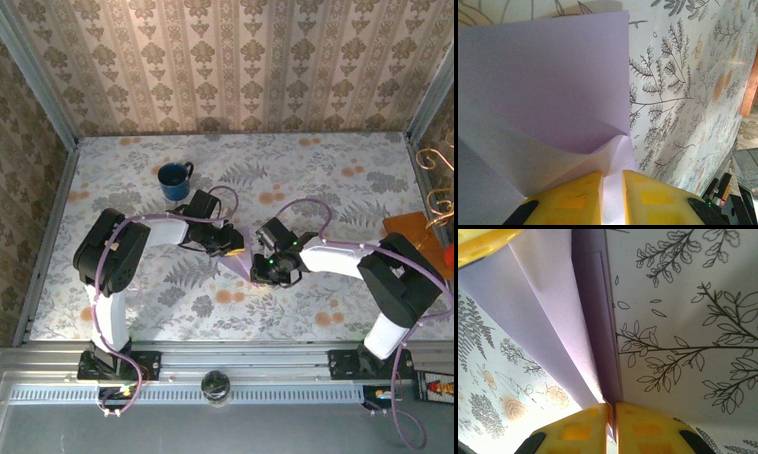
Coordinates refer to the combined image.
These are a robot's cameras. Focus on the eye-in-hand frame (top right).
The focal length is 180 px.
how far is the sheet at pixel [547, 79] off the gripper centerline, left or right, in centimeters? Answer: 2.3 to the left
